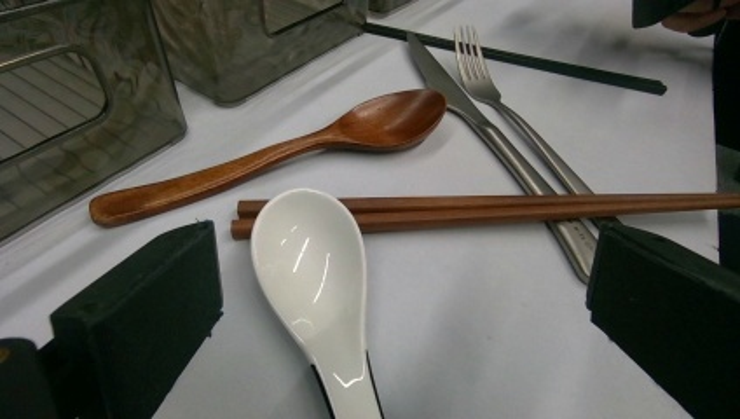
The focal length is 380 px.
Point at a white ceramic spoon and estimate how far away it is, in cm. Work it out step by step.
Pixel: (309, 269)
Opposite edges: (301, 188), (321, 384)
Span in pixels = √((321 − 301)² + (384 − 188)²) = 197 px
Actual span ≈ 7.5 cm
Distance from the camera = focal length × actual span ÷ span in pixels = 380 × 7.5 ÷ 197 = 14.5 cm
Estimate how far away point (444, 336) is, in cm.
14.5
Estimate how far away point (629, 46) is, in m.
0.35
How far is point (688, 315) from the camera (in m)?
0.06
